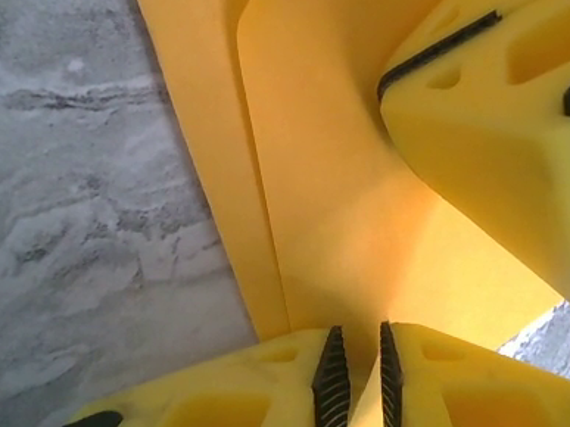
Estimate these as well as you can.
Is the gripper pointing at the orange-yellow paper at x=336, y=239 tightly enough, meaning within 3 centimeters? yep
